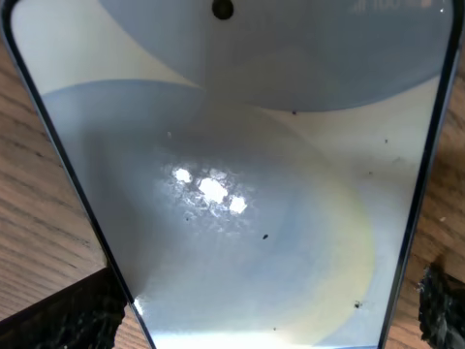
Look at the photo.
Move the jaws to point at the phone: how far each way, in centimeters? Shift 0.6 centimeters to the left and 5.5 centimeters up.
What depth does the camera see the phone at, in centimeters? Its depth is about 6.6 centimeters.
